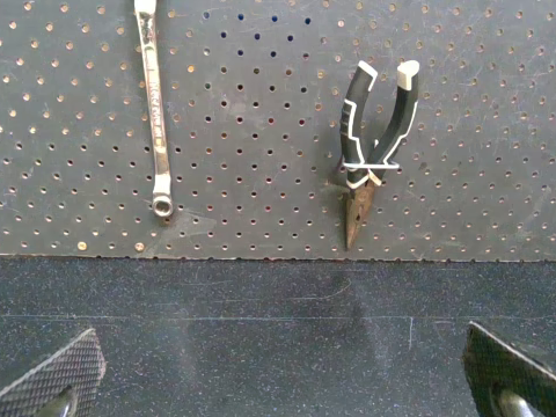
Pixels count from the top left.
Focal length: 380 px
From the wrist cam's point of view, where is the chrome wrench relative to the gripper's aim, horizontally and vertically?
A: right: 4.2 inches, then up: 2.6 inches B: left: 4.2 inches, then down: 2.6 inches C: right: 4.2 inches, then down: 2.6 inches D: left: 4.2 inches, then up: 2.6 inches
D

What's the sideways correction so the jaws line up with the pegboard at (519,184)?
A: right: 8.3 inches B: left: 8.3 inches
A

Estimate how far the pliers sits to the left or right of the gripper tips.
A: right: 2.4 inches B: left: 2.4 inches
A

